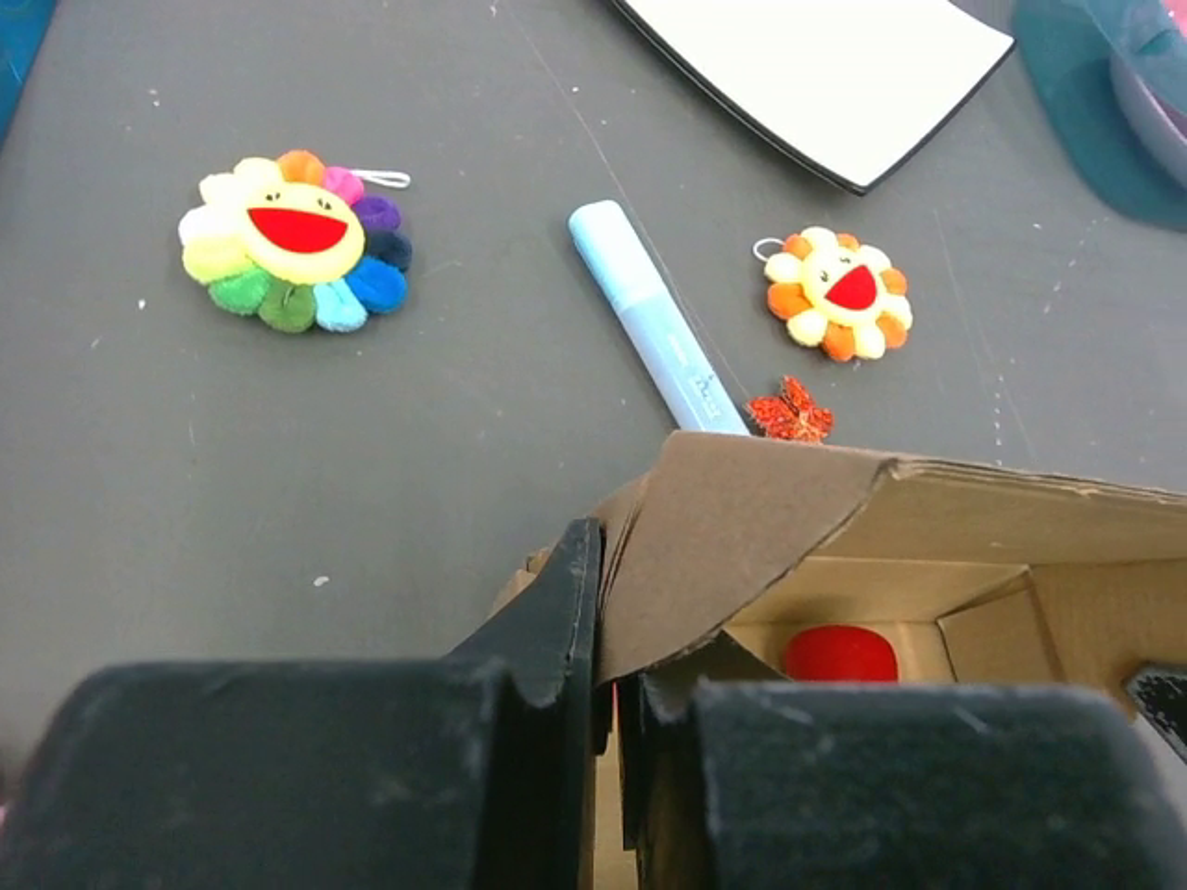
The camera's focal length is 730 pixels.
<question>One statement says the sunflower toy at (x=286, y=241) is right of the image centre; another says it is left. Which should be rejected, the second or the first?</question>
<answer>the first</answer>
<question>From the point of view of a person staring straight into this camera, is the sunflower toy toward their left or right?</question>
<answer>right</answer>
